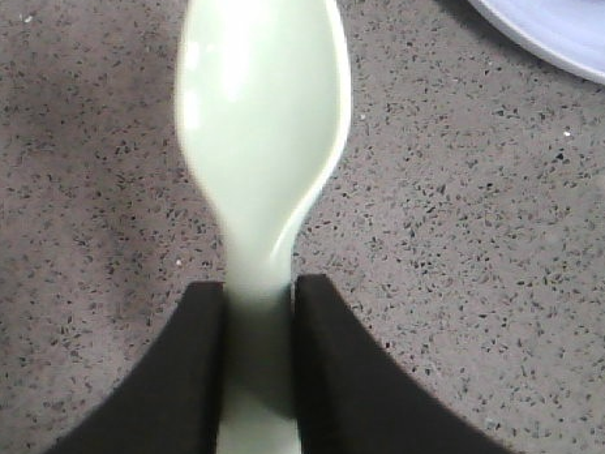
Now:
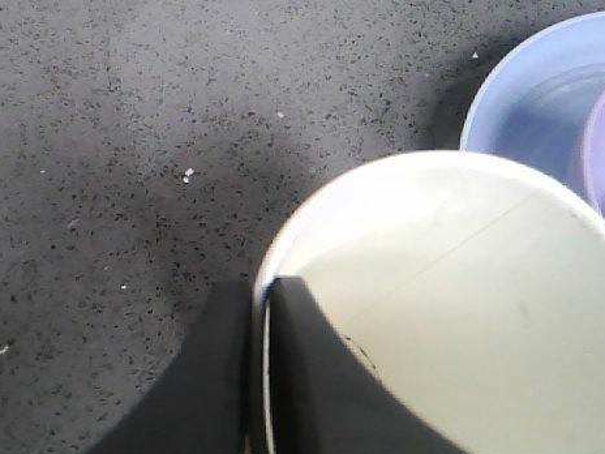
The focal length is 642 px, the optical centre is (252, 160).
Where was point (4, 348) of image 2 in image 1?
[29, 17]
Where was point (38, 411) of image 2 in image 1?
[63, 60]
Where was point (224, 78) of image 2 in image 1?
out of view
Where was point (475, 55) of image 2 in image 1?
out of view
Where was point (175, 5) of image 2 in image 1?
out of view
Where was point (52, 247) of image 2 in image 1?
out of view
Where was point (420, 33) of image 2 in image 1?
out of view
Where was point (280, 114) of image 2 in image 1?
out of view
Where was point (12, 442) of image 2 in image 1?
[45, 82]
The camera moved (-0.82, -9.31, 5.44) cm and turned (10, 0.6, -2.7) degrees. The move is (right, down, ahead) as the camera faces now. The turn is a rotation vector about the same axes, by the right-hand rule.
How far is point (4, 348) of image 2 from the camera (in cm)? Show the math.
Same point in image 1: (29, 17)
Lens distortion: small
Without the rotation = (29, 17) rotated by (-10, -0.6, 2.7) degrees = (31, 121)
Parallax in y = 121 - 348 = -227 px
Pixels from centre = 121 - 160 = -39 px
Depth = (focal length * move down - pixels from centre * move ahead) / parallax = (642 * (-9.31) - (-39) * 5.44) / (-227) = (-5977.02 - (-212.16)) / (-227) = -5764.86 / (-227) = 25.4 cm
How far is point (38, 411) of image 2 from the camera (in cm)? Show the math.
Same point in image 1: (63, 60)
Lens distortion: small
Without the rotation = (63, 60) rotated by (-10, -0.6, 2.7) degrees = (60, 164)
Parallax in y = 164 - 411 = -247 px
Pixels from centre = 164 - 160 = 4 px
Depth = (focal length * move down - pixels from centre * move ahead) / parallax = (642 * (-9.31) - 4 * 5.44) / (-247) = (-5977.02 - 21.76) / (-247) = -5998.78 / (-247) = 24.3 cm
